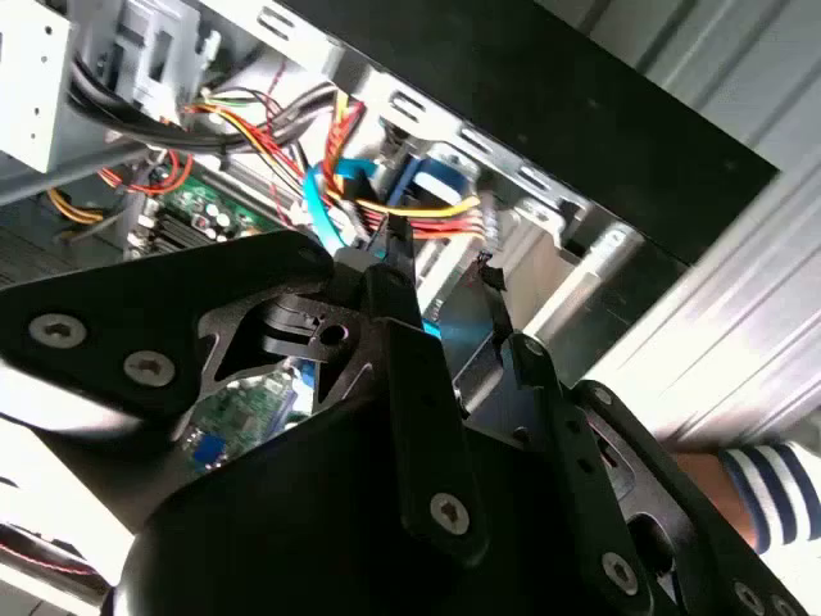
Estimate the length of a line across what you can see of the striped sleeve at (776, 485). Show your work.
Actual span ≈ 7.3 cm
Edges: (767, 447), (791, 543)
Span in pixels = √((791 − 767)² + (543 − 447)²) = 99 px
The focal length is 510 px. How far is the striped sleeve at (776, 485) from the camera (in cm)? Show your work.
Depth = focal length × actual span / span in pixels = 510 × 7.3 / 99 = 37.6 cm
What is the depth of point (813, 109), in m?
0.287
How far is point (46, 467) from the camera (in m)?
0.064
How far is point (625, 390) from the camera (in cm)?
39.5
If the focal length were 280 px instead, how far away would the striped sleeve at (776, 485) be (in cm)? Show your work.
Depth = focal length × actual span / span in pixels = 280 × 7.3 / 99 = 20.6 cm
